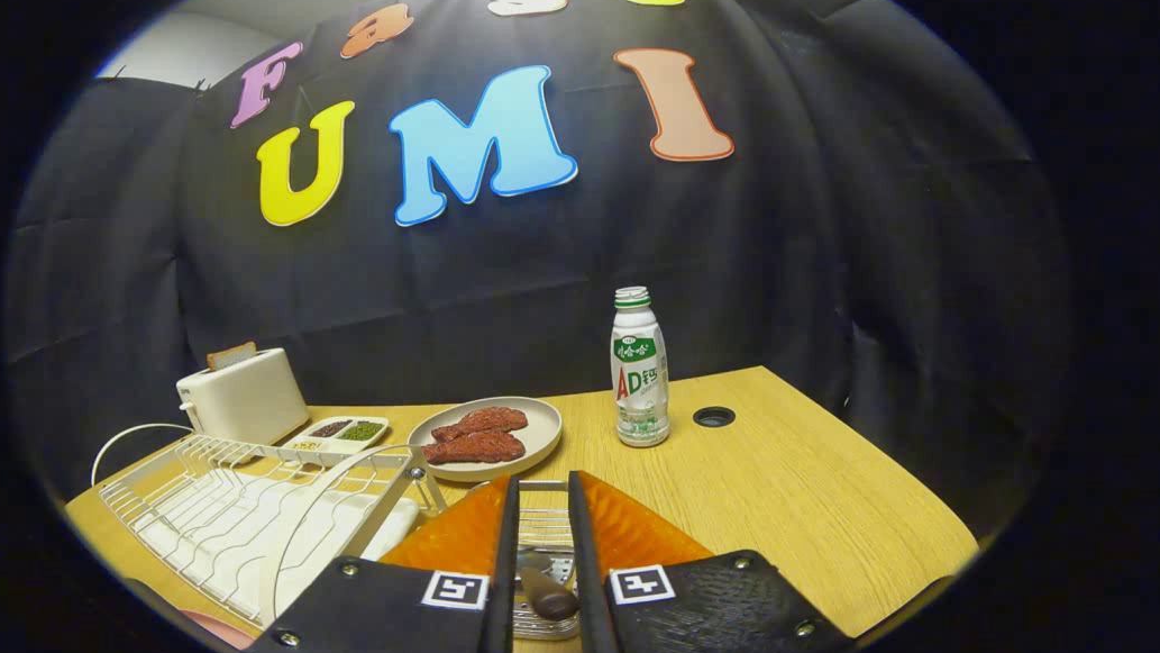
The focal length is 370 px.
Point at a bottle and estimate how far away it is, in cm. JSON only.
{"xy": [640, 368], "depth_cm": 36.1}
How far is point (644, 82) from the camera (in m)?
0.49
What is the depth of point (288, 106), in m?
0.58
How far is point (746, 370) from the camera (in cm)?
54.5
